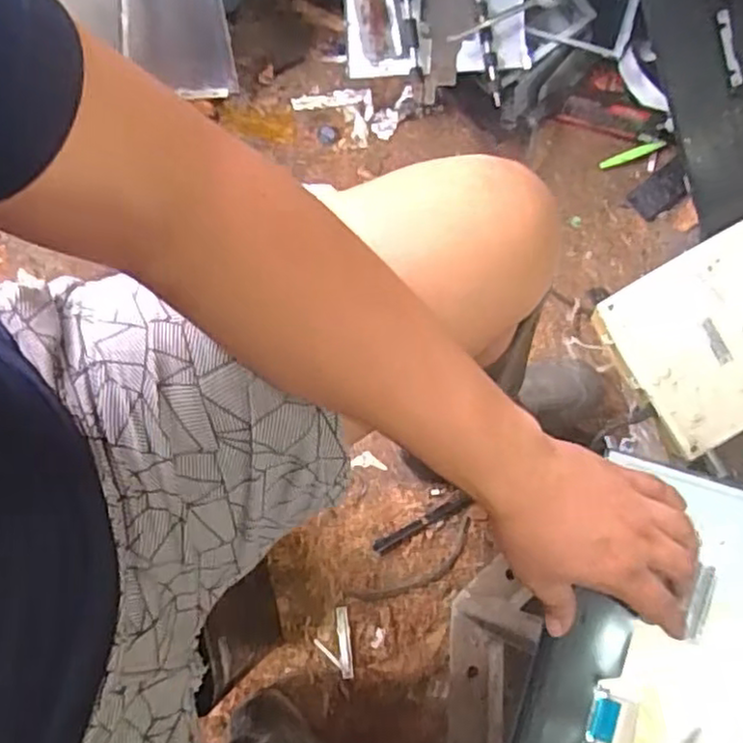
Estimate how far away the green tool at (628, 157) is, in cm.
90.8
